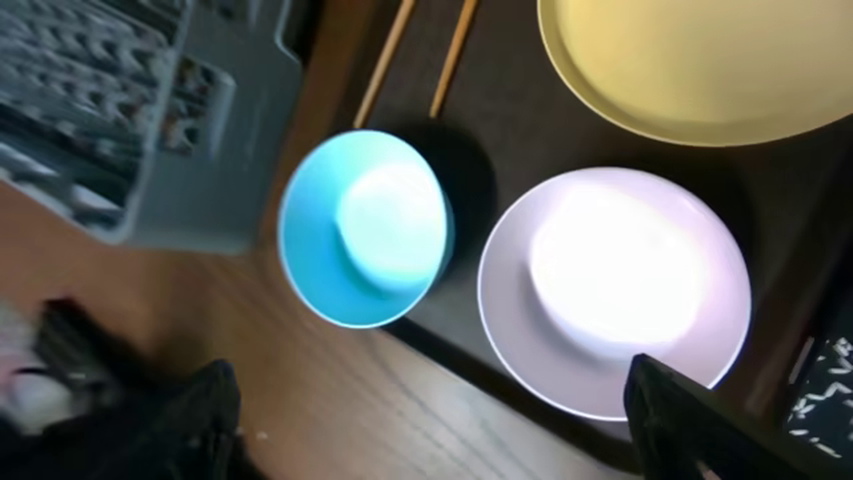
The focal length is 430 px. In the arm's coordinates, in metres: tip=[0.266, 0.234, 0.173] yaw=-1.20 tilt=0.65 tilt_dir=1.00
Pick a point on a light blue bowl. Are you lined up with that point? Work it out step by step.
Light blue bowl: at (365, 224)
Where the gripper would land, going straight down: (543, 322)
Offset right in the image ≈ -0.123 m
Offset up in the image ≈ 0.061 m
Image right, in the arm's axes = (cos(yaw), sin(yaw)) = (cos(-1.20), sin(-1.20)) = (0.362, -0.932)
Image up, in the arm's axes = (-sin(yaw), cos(yaw)) = (0.932, 0.362)
Move = offset right × image right + offset up × image up = -0.123 × (0.362, -0.932) + 0.061 × (0.932, 0.362) = (0.012, 0.137) m
Target = tip + move = (0.266, 0.234) + (0.012, 0.137) = (0.278, 0.371) m
Distance to move = √(0.012² + 0.137²) = 0.138 m
Lined up (within 0.02 m)? 0.138 ≥ 0.02, so no
